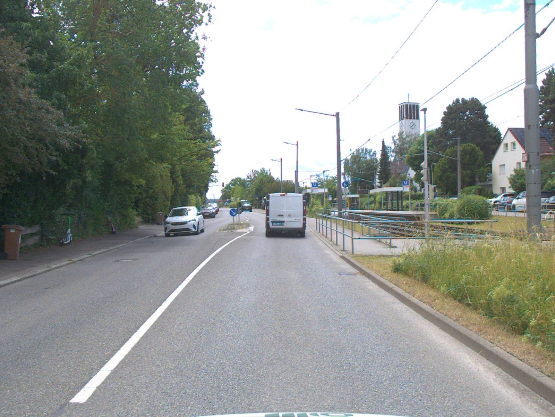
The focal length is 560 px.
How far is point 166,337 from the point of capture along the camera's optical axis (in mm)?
6440

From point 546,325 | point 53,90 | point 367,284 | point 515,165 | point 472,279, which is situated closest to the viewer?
point 546,325

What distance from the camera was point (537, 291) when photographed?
20.2 feet

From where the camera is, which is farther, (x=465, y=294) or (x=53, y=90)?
(x=53, y=90)

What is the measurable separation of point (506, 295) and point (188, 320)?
154 inches

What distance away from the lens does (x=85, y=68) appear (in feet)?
61.7

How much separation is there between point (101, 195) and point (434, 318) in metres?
21.6

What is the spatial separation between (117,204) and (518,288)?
93.3ft

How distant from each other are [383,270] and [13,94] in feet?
30.4

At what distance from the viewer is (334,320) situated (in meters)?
7.47

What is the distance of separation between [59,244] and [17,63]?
34.6ft

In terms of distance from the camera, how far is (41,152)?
15.4 m

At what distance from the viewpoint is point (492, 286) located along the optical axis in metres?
7.38

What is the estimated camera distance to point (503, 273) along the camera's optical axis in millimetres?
7753

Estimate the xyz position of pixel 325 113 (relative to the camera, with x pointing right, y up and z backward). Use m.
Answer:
(4.10, 7.76, -48.23)

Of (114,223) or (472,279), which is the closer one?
(472,279)

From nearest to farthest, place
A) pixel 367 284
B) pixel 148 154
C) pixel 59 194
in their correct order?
1. pixel 367 284
2. pixel 59 194
3. pixel 148 154

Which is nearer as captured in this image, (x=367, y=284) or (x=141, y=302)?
(x=141, y=302)

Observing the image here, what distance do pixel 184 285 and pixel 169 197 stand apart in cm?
4083

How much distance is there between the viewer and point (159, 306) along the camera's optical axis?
838 centimetres

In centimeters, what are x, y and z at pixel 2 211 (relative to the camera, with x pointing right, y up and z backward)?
(-842, -9, -1720)

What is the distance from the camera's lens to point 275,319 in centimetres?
746

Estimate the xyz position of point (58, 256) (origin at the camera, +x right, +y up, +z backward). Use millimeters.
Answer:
(-6547, -1356, -16809)
